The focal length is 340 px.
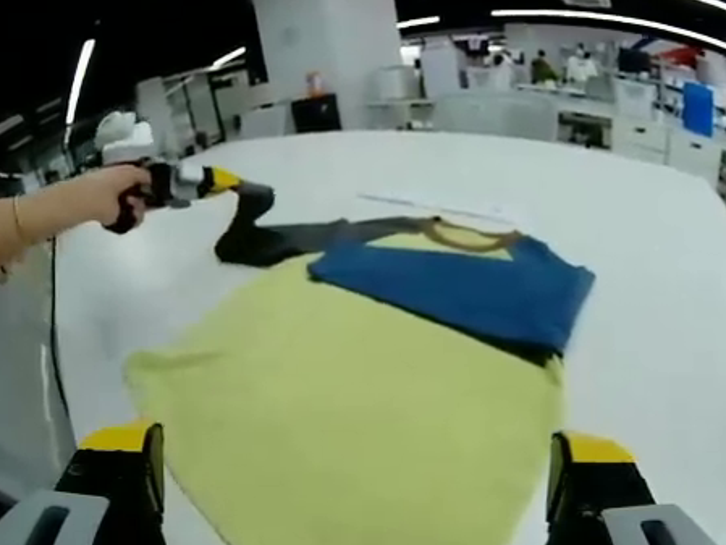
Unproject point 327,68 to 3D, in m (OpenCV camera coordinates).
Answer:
(-0.299, -1.814, 2.651)

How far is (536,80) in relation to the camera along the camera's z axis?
171.97 inches

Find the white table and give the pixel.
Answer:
[688, 343]

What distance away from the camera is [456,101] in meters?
1.07

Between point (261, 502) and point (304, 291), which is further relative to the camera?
point (304, 291)

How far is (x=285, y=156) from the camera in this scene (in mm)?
1107

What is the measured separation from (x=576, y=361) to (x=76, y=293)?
0.76m

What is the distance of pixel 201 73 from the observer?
4.80 meters

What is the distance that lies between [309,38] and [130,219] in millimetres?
3083

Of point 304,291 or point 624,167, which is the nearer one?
point 304,291

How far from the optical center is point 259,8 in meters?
2.65

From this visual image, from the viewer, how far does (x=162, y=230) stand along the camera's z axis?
2.196 feet

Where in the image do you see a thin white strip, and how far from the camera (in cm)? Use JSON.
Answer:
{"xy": [438, 206], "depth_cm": 53.5}

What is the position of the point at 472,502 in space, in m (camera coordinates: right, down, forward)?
(0.066, 0.135, 0.162)

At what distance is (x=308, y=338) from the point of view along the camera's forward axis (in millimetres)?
313

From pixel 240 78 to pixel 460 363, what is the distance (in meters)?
6.16

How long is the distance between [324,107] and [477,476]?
299.8cm

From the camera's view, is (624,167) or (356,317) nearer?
(356,317)

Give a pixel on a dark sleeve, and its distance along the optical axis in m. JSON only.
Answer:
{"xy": [253, 238], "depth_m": 0.513}

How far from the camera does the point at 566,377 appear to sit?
22.5 cm
